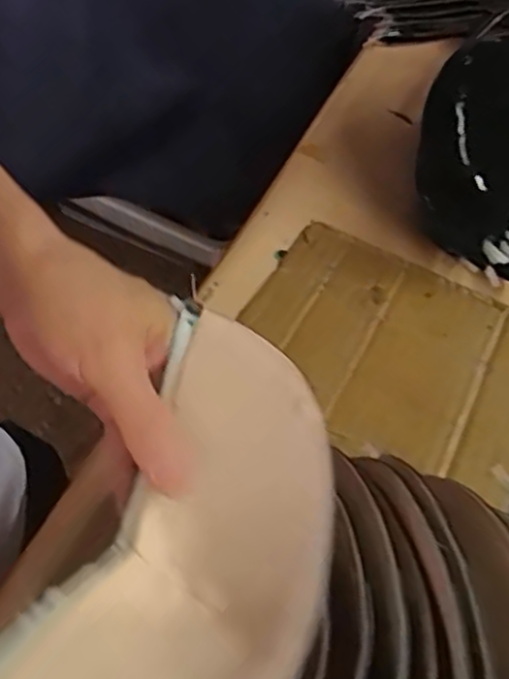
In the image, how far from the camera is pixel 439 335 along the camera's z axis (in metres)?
0.43

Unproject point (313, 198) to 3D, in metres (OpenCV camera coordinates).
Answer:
(0.042, -0.102, 0.485)

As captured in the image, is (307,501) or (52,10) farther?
(52,10)

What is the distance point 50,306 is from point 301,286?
212 millimetres

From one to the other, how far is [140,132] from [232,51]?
22.1cm

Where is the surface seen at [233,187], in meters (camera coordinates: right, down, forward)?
(-0.032, -0.230, 1.008)

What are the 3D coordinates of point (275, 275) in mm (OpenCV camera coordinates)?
(13, -43, 453)

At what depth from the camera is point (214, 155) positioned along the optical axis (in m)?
0.99

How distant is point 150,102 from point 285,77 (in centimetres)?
23.5

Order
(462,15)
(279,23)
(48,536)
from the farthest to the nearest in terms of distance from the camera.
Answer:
1. (279,23)
2. (462,15)
3. (48,536)

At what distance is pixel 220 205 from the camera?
3.399ft

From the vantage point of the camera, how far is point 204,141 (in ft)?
3.21

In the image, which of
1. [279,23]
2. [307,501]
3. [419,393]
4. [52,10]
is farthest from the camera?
[52,10]

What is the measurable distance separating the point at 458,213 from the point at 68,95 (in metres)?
0.75

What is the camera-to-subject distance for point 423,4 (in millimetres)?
606

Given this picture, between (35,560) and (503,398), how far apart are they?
0.873 feet

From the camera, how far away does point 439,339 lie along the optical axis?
42.6 centimetres

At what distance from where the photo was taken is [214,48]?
86.8 centimetres

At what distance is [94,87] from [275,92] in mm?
303

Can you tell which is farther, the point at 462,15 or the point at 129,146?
the point at 129,146

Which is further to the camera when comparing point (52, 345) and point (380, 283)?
point (380, 283)

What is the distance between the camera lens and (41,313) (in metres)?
0.27

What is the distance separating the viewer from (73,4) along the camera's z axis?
89.9cm
